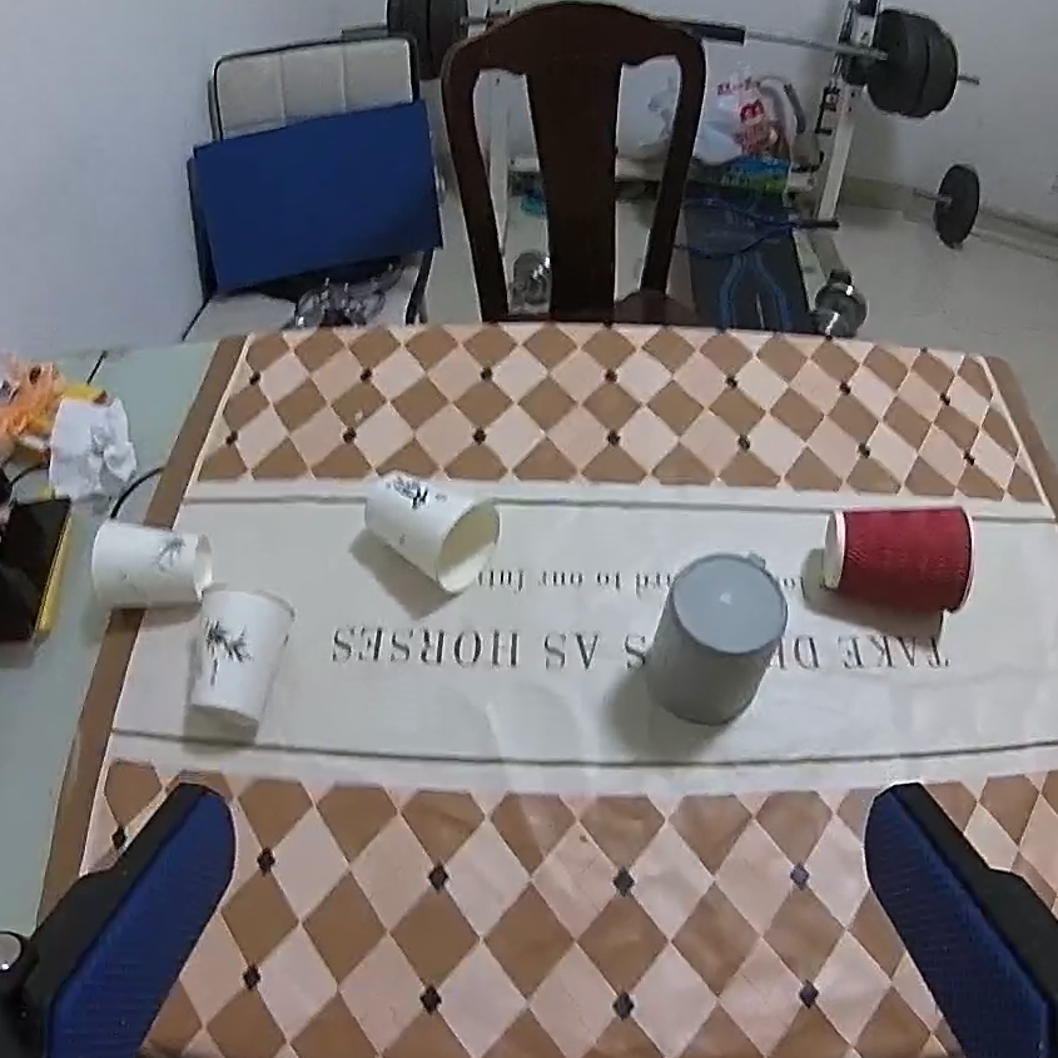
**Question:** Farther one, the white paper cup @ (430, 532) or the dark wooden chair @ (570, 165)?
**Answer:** the dark wooden chair

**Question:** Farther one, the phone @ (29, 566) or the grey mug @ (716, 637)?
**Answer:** the phone

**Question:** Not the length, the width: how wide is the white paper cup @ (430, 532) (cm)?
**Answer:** 6 centimeters

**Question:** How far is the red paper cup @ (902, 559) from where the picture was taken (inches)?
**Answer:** 21 inches

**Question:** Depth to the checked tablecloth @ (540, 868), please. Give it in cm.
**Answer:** 48 centimeters

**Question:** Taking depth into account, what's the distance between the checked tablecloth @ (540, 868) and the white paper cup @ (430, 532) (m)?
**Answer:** 0.25 meters

